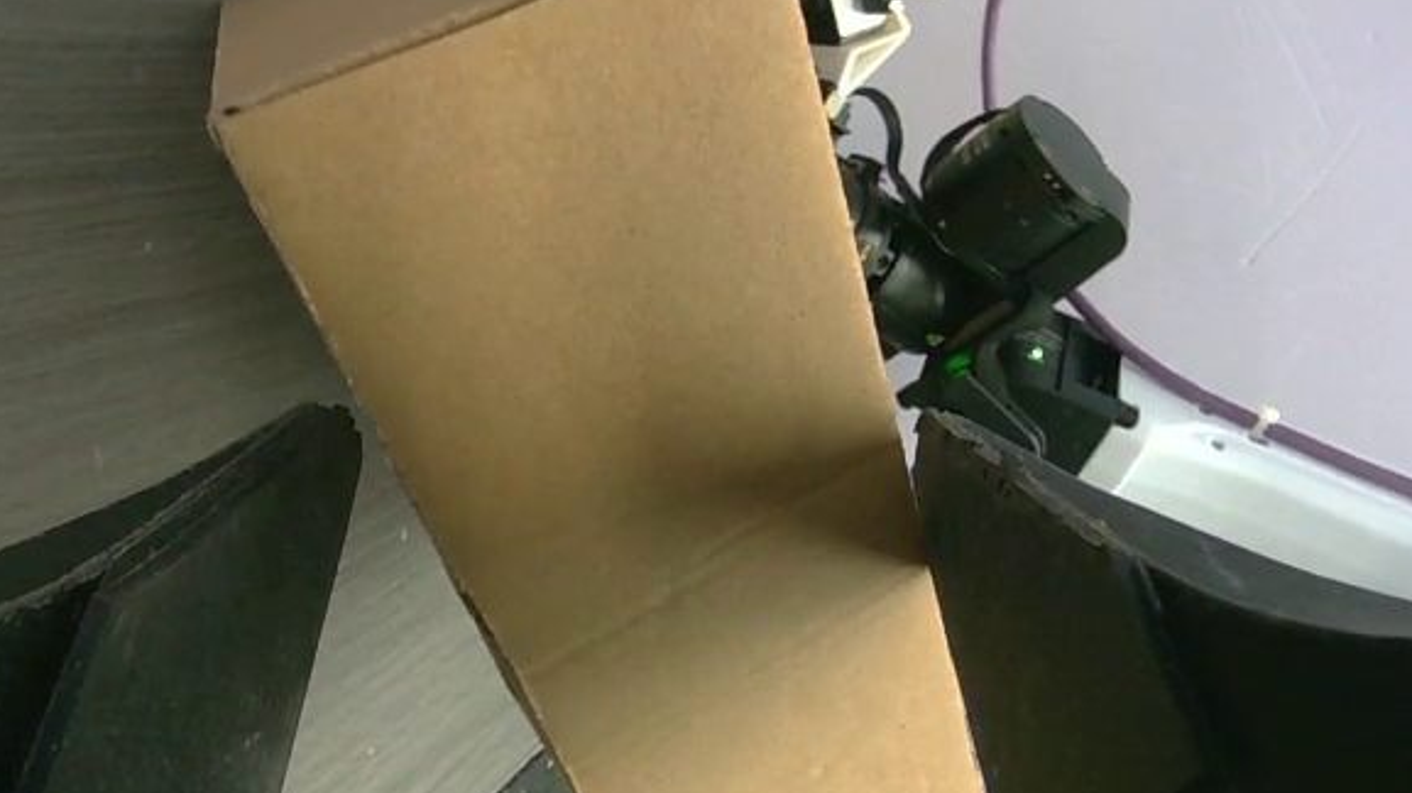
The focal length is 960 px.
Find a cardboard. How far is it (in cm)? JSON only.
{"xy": [529, 148], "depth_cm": 11.0}
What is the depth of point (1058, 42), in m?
0.726
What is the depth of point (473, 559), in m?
0.119
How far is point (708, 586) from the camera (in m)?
0.134
